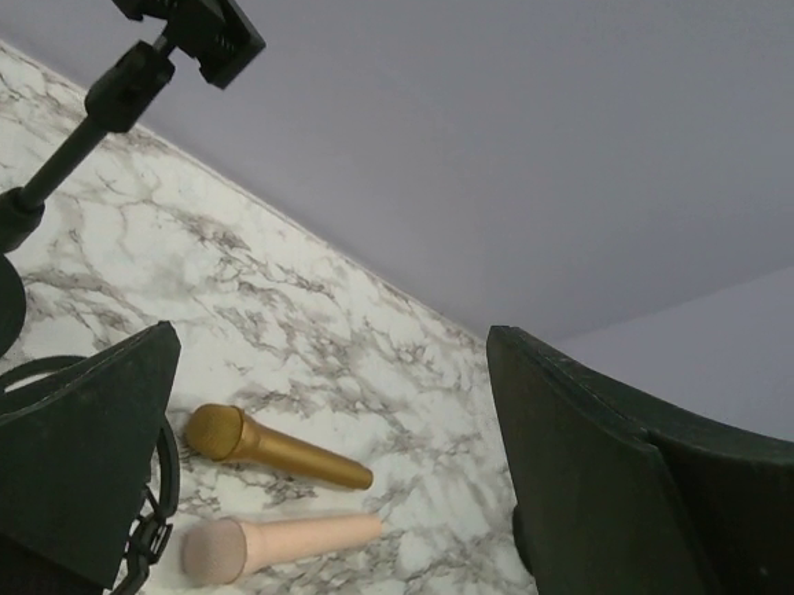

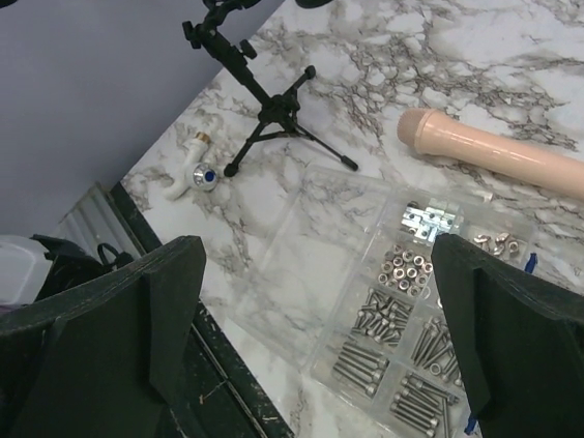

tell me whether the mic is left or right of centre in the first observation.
left
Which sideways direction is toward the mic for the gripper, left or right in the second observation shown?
right
